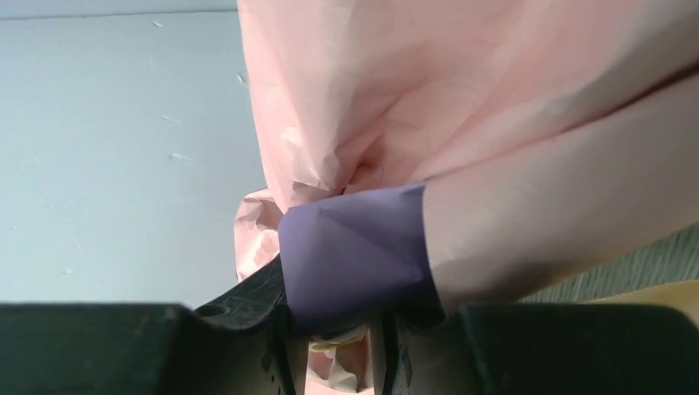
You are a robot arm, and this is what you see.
> The surface at <287, 351> closer than the surface at <359, 182>?
Yes.
> what's the gap in depth from the surface at <189, 21> to the surface at <242, 126>
I need it in cm. Leave out the unit.
6.3
> please estimate depth for the surface at <26, 292>
I need it in cm. Leave out the unit.
38.3
> Estimate depth: the surface at <134, 184>. I need it in cm. Leave out the unit.
40.2
> What is the Euclidean distance between the surface at <26, 292> and the surface at <189, 21> in cm? Leave out the unit.
31.7
> If I'm looking through this camera, how far away is the surface at <162, 226> in cm? Leave out the unit.
43.2
> Estimate, in the real 3D scene, the distance from the surface at <287, 351> to the surface at <242, 126>. I need it in cm. Leave out the unit.
39.1
